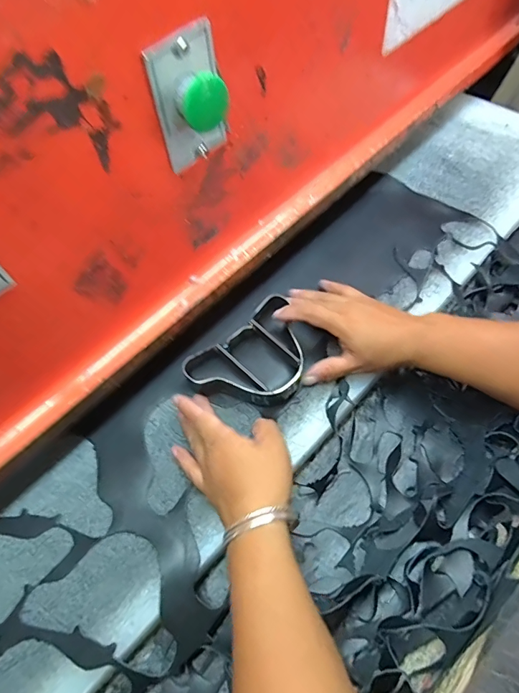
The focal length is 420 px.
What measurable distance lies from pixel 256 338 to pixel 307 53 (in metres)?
0.278

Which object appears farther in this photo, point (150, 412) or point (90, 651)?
point (150, 412)

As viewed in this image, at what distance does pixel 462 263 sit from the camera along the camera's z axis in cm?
52.6

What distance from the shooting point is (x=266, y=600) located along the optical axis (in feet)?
0.940

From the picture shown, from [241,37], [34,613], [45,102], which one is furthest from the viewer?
[34,613]

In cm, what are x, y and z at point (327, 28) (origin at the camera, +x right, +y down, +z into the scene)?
(6.4, -30.0, 39.9)

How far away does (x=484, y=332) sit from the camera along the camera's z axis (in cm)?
38.6

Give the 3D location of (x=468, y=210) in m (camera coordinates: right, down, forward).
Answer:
(0.288, -0.187, 0.582)

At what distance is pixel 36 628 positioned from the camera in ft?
1.170

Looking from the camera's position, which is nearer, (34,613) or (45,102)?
(45,102)

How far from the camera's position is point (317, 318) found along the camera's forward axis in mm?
436

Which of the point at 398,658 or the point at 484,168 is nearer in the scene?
the point at 398,658

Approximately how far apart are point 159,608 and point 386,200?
1.810 ft

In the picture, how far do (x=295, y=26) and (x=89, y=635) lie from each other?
1.776ft

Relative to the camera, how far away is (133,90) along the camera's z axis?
0.284 metres

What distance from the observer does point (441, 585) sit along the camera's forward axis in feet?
1.181

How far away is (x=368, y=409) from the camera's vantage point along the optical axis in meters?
0.479

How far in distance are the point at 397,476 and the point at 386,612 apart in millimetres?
125

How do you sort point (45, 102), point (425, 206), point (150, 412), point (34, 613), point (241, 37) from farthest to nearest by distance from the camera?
point (425, 206) → point (150, 412) → point (34, 613) → point (241, 37) → point (45, 102)

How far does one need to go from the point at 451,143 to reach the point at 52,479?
713 millimetres

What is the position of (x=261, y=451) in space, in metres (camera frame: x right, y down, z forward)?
(0.002, 0.088, 0.355)

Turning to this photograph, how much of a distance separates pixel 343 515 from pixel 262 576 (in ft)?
0.487

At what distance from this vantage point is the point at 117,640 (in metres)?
0.347
